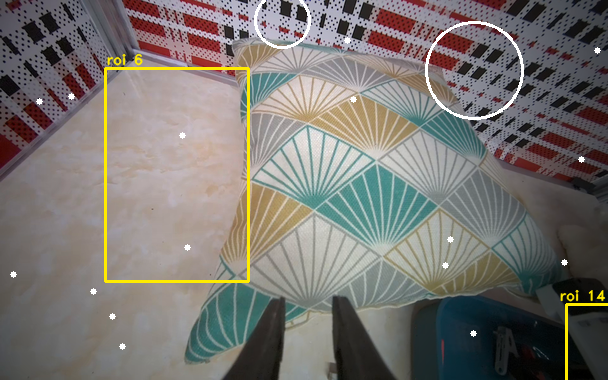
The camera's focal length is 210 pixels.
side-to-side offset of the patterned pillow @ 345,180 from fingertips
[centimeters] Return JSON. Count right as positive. {"right_cm": 3.5}
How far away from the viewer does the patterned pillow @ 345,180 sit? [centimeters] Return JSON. {"estimate_cm": 19.1}
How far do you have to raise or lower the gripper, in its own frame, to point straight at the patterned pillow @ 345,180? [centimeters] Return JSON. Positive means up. {"up_cm": 0.7}
